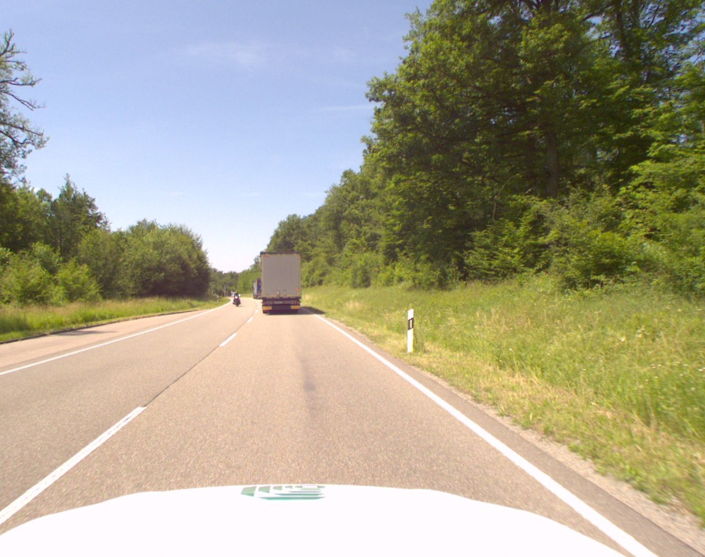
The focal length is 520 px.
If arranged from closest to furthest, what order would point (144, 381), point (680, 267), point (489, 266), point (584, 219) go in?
point (144, 381) → point (680, 267) → point (584, 219) → point (489, 266)

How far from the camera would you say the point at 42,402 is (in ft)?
22.7

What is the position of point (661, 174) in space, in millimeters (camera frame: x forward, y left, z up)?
(17383, -9101, 3071)

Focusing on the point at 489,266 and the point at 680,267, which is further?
the point at 489,266

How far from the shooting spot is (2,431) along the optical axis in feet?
17.4

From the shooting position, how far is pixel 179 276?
57.0 meters

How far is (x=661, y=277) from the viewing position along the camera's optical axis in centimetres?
1489

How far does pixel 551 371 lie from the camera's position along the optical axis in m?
9.24

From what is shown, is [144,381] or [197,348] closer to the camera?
[144,381]

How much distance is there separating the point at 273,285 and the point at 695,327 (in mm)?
24082

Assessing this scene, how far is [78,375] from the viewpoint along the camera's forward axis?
9.08 metres

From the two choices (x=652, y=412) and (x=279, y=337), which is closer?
(x=652, y=412)

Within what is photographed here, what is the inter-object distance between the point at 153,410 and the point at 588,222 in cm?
1583

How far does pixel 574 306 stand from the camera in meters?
15.5

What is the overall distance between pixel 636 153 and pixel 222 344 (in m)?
23.4

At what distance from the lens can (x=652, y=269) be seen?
1585cm

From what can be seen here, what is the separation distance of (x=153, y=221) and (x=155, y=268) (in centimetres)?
1798

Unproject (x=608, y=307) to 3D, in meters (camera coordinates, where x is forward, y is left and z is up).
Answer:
(13.67, -6.03, -0.71)

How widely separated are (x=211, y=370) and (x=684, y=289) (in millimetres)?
10937

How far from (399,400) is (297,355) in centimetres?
541

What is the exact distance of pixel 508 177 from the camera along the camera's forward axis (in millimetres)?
30818

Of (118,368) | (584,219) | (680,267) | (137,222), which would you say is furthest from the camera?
(137,222)

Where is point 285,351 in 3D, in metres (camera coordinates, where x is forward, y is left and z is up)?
(12.96, 1.78, -1.81)
